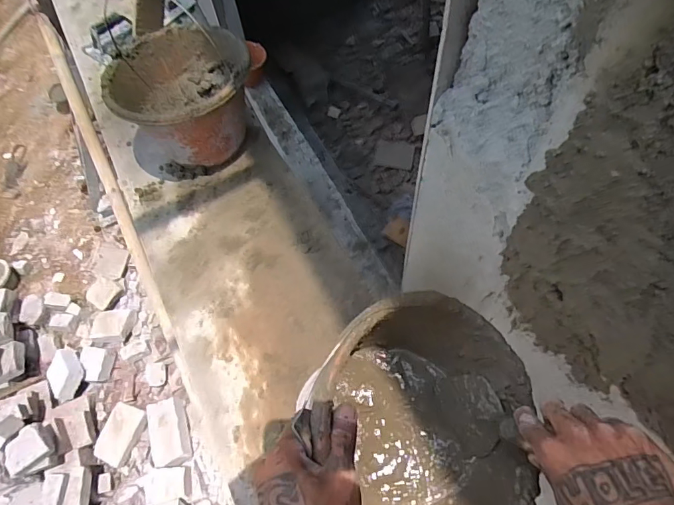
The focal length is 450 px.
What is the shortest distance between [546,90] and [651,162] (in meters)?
0.166

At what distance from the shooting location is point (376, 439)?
502 millimetres

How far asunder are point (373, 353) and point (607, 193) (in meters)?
0.322

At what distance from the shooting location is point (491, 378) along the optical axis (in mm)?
500

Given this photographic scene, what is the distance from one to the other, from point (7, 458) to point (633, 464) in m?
2.795

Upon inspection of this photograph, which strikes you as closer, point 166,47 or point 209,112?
point 209,112

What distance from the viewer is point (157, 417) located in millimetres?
2515

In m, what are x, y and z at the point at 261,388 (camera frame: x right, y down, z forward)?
(-0.106, 0.192, 0.636)

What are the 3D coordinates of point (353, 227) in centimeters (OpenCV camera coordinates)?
(8.3, -12.1, 219.6)

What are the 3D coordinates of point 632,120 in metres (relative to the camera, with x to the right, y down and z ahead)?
(0.287, -0.128, 0.437)

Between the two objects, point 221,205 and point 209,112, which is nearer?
point 209,112

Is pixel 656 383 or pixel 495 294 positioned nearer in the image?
pixel 656 383

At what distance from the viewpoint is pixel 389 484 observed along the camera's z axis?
48.4 centimetres

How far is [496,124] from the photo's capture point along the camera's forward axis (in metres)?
0.654

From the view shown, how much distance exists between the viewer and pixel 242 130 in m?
0.870

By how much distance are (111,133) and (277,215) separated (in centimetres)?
42.6

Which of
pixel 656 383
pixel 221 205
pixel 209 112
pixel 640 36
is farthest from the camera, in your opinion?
pixel 221 205

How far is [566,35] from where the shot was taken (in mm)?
485

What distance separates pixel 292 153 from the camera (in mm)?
2384

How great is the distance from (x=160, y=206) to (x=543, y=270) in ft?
2.176

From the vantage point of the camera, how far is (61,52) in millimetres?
1526

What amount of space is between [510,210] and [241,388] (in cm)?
48.6

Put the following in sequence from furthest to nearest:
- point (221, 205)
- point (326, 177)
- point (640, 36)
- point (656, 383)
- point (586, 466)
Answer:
point (326, 177) → point (221, 205) → point (656, 383) → point (640, 36) → point (586, 466)
